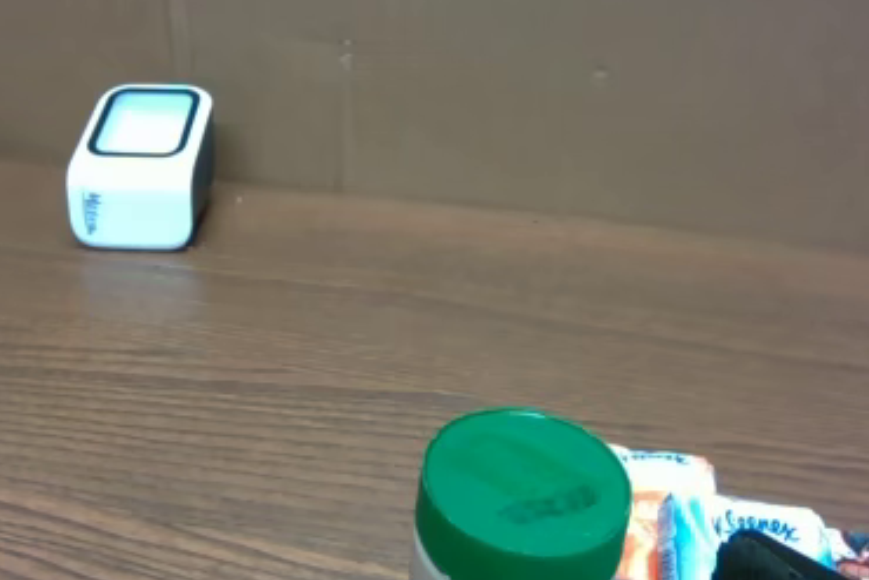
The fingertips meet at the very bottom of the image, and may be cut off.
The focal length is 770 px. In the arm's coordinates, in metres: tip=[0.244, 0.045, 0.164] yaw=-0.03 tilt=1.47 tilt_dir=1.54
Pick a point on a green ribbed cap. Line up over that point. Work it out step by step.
Green ribbed cap: at (527, 496)
Going straight down, the gripper lands: below the image
Gap right in the image ≈ 0.055 m
Gap up in the image ≈ 0.103 m
Image right, in the arm's axes = (cos(yaw), sin(yaw)) = (cos(-0.03), sin(-0.03)) = (1.000, -0.030)
Image up, in the arm's axes = (-sin(yaw), cos(yaw)) = (0.030, 1.000)
Move = gap right · image right + gap up · image up = 0.055 · (1.000, -0.030) + 0.103 · (0.030, 1.000) = (0.058, 0.101) m
New position = tip + move = (0.244, 0.045) + (0.058, 0.101) = (0.302, 0.146) m
Length of the move = √(0.058² + 0.101²) = 0.116 m
Lined up to begin with (within 0.02 m)? 0.116 ≥ 0.02, so no
